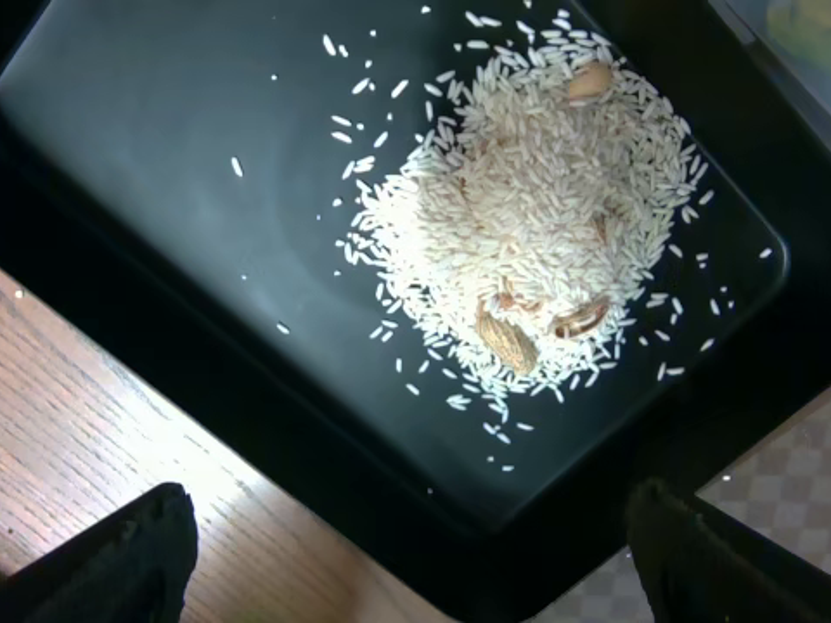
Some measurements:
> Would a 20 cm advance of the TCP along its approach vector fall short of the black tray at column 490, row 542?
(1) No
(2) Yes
1
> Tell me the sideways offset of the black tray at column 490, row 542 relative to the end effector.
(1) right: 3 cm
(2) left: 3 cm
1
